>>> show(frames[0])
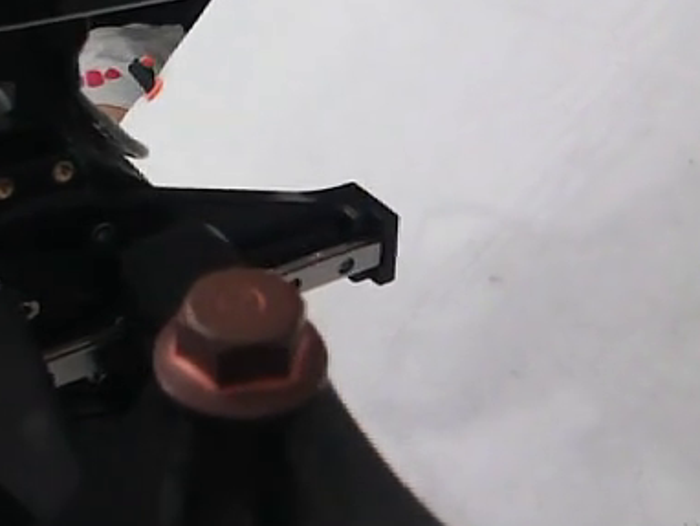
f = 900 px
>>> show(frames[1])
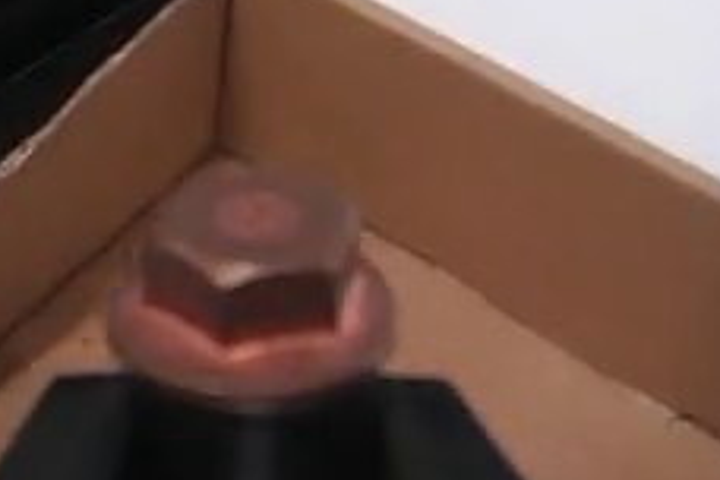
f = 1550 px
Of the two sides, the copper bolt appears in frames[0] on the left.
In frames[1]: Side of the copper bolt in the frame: left.
